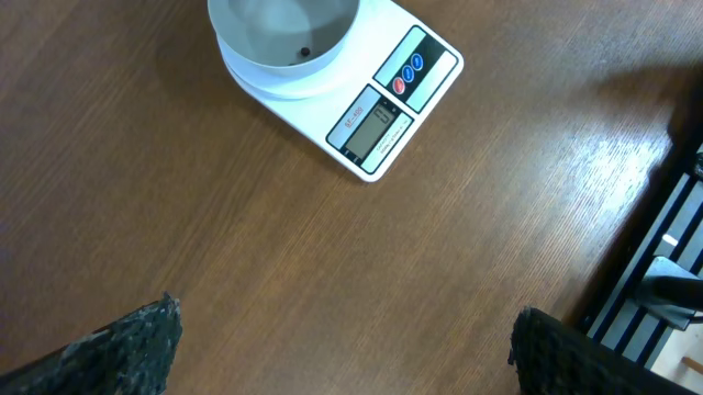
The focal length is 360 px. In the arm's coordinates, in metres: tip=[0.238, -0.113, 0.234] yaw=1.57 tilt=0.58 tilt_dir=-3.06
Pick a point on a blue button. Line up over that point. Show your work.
Blue button: at (409, 72)
Where the gripper would land: (364, 264)
Gap right in the picture ≈ 0.041 m
Gap up in the picture ≈ 0.179 m
Picture right, in the arm's axes = (cos(yaw), sin(yaw)) = (cos(1.57), sin(1.57)) = (0.001, 1.000)
Picture up, in the arm's axes = (-sin(yaw), cos(yaw)) = (-1.000, 0.001)
Move = gap right × picture right + gap up × picture up = 0.041 × (0.001, 1.000) + 0.179 × (-1.000, 0.001) = (-0.179, 0.041) m
New position = tip + move = (0.238, -0.113) + (-0.179, 0.041) = (0.059, -0.072) m
Distance to move = √((-0.179)² + 0.041²) = 0.184 m
Lined up already (within 0.02 m)? 0.184 ≥ 0.02, so no
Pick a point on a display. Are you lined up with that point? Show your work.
Display: at (359, 144)
Where the gripper would land: (364, 264)
Gap right in the picture ≈ -0.005 m
Gap up in the picture ≈ 0.111 m
Picture right, in the arm's axes = (cos(yaw), sin(yaw)) = (cos(1.57), sin(1.57)) = (0.001, 1.000)
Picture up, in the arm's axes = (-sin(yaw), cos(yaw)) = (-1.000, 0.001)
Move = gap right × picture right + gap up × picture up = -0.005 × (0.001, 1.000) + 0.111 × (-1.000, 0.001) = (-0.111, -0.005) m
New position = tip + move = (0.238, -0.113) + (-0.111, -0.005) = (0.127, -0.118) m
Distance to move = √((-0.111)² + (-0.005)²) = 0.111 m
Lined up (within 0.02 m)? 0.111 ≥ 0.02, so no
